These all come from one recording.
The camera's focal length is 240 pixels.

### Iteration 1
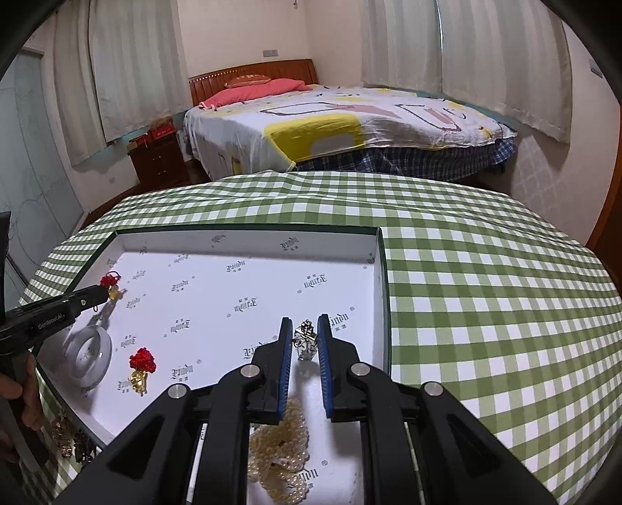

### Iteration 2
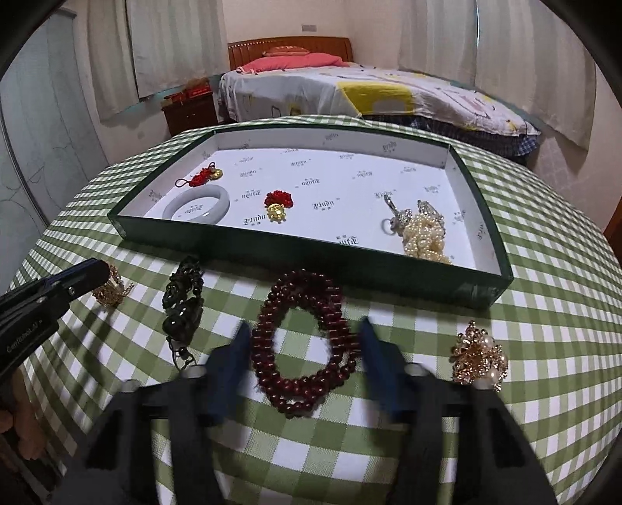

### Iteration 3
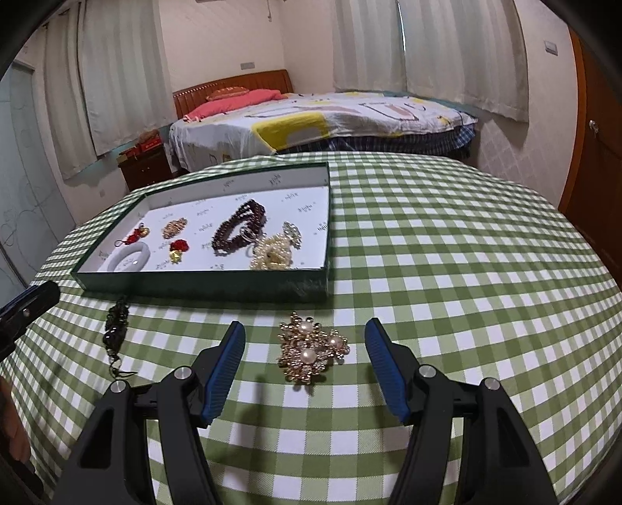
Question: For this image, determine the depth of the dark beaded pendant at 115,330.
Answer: Around 0.162 m.

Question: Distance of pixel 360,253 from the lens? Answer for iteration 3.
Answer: Around 0.214 m.

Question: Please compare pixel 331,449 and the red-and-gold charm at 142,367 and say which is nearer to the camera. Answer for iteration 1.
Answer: Pixel 331,449.

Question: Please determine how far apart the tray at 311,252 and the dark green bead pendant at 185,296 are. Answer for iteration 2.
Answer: Around 0.088 m.

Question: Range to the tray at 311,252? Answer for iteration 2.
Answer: Around 0.130 m.

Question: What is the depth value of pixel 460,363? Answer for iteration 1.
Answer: Around 0.130 m.

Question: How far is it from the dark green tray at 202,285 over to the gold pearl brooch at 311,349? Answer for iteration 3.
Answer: Around 0.100 m.

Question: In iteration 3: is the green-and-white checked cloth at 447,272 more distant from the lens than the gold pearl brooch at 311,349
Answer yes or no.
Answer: Yes.

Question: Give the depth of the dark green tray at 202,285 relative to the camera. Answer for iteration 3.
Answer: Around 0.176 m.

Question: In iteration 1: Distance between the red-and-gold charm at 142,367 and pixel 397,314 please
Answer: Around 0.204 m.

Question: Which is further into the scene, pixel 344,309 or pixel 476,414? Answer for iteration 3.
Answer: Pixel 344,309.

